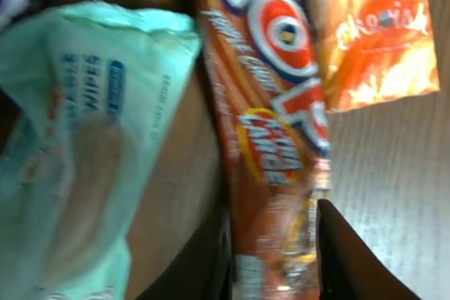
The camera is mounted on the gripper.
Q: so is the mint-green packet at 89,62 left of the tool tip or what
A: Yes.
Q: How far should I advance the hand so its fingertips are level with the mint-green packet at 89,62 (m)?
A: 0.031 m.
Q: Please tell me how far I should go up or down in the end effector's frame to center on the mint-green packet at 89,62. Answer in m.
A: 0.038 m up.
